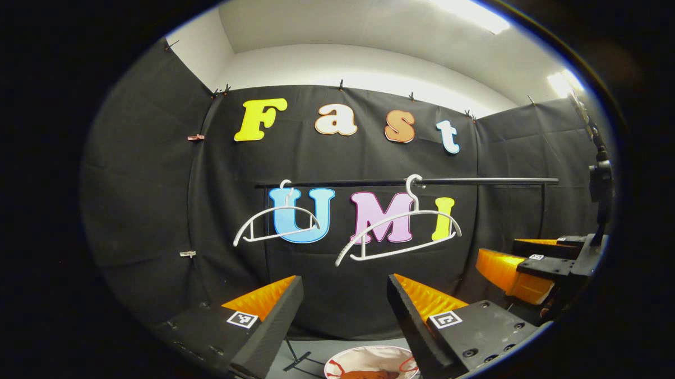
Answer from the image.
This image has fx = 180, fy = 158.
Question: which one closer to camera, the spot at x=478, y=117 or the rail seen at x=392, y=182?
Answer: rail seen at x=392, y=182

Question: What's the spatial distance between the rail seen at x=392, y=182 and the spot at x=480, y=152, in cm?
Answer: 123.4

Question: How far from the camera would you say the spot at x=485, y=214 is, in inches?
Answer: 37.9

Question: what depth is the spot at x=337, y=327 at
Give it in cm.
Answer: 81.5

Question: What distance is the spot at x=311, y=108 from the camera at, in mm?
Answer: 991

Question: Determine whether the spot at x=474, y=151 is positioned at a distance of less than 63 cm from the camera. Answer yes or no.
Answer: No.

